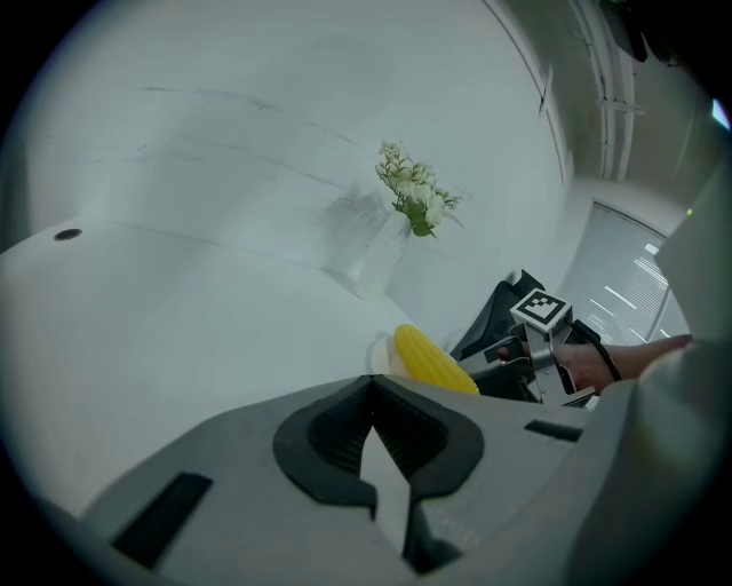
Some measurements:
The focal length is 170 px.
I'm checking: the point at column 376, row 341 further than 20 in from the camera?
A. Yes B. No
B
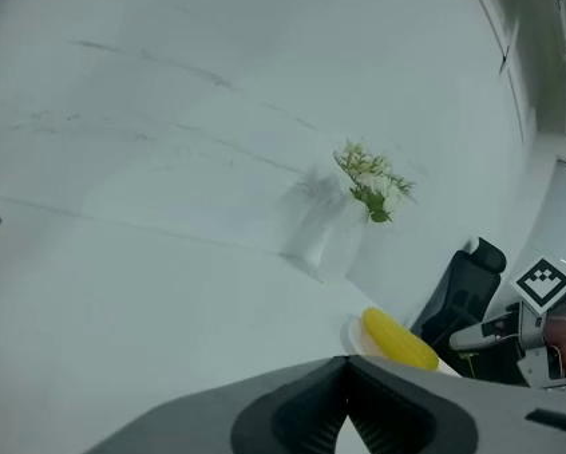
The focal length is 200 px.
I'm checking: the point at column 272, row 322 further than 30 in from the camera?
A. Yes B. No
B
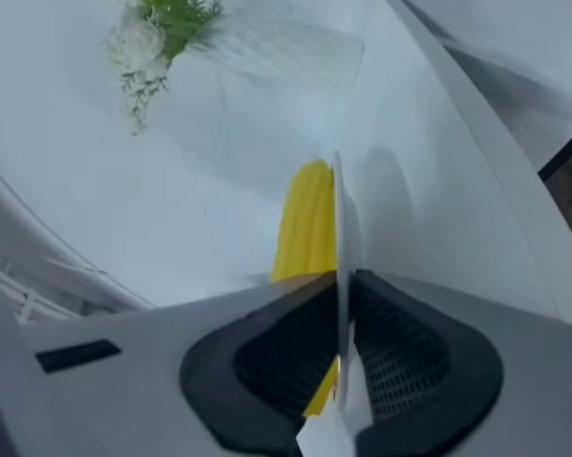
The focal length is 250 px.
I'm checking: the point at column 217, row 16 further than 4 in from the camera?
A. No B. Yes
B
